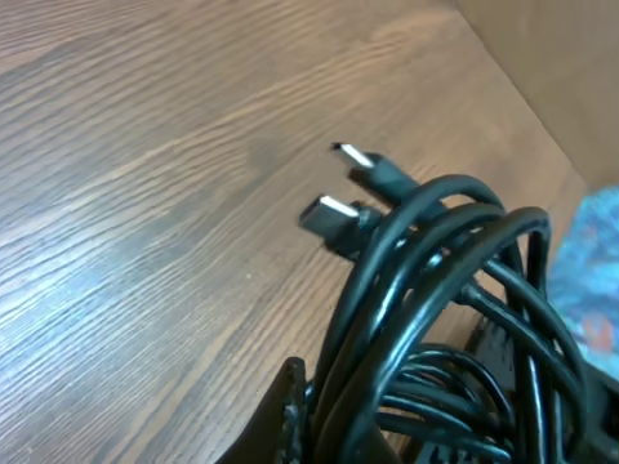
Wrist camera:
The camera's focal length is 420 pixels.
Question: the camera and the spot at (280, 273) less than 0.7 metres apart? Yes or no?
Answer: yes

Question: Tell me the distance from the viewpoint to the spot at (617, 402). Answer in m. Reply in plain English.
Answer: About 0.303 metres.

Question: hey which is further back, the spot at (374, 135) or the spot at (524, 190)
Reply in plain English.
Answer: Looks like the spot at (524, 190).

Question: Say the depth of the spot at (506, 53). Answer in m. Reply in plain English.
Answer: Maybe 0.706 metres.

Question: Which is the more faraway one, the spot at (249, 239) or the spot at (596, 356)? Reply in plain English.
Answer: Probably the spot at (596, 356).

